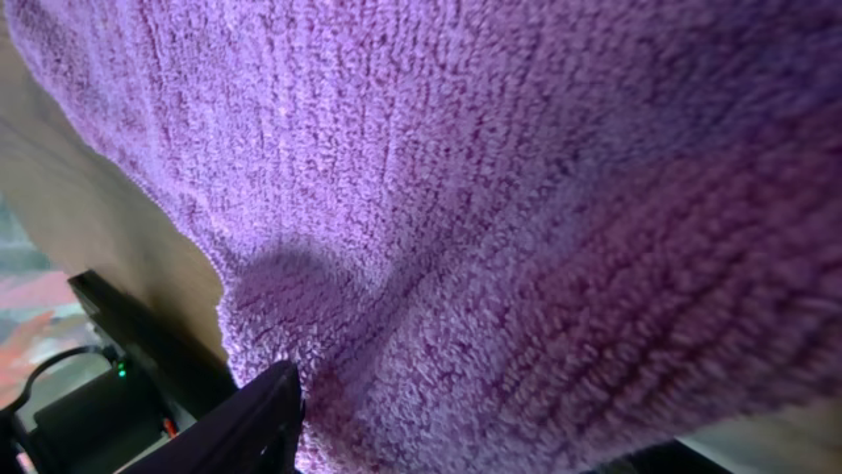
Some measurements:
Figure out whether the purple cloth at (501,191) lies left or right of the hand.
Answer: right
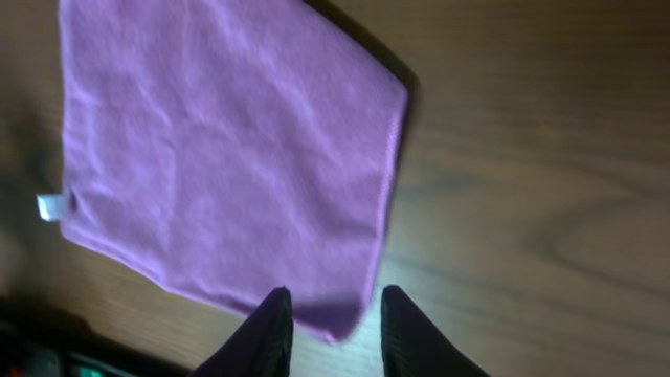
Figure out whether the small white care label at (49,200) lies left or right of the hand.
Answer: left
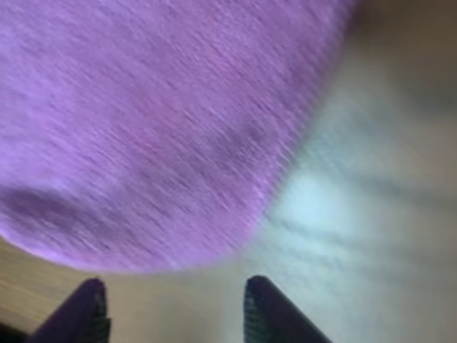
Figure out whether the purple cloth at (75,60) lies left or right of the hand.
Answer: left
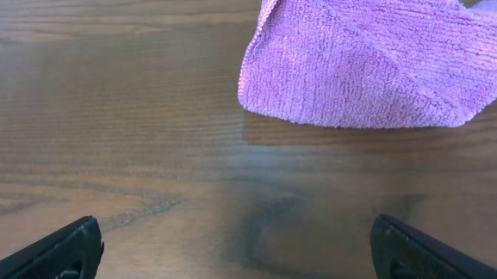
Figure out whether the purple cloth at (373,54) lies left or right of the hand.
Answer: right
